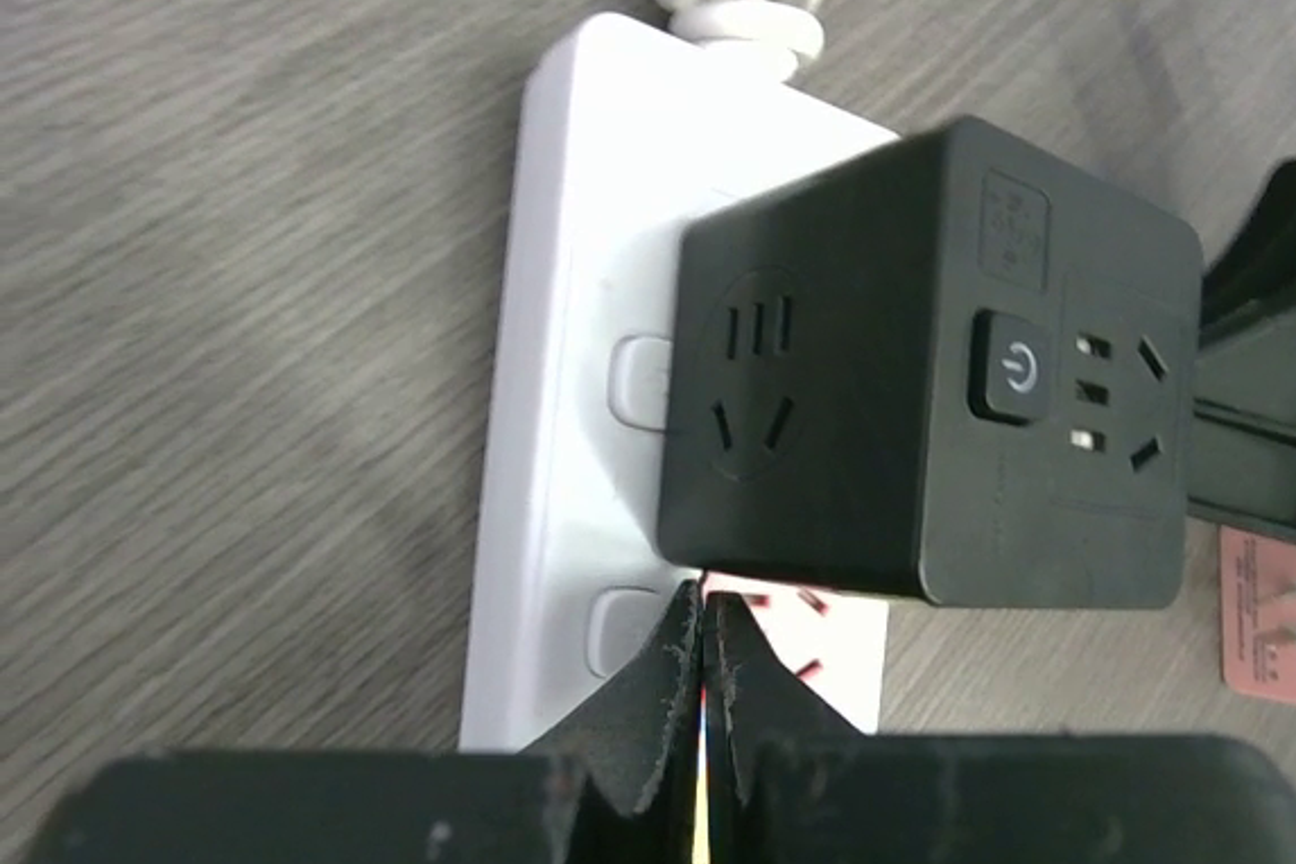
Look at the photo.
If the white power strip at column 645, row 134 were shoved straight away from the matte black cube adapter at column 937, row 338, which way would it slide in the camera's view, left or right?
left

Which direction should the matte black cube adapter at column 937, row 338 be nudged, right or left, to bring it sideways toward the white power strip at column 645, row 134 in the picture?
left

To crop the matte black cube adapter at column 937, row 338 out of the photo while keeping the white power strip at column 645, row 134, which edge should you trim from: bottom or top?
bottom

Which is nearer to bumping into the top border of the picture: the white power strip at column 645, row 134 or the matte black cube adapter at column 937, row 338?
the white power strip

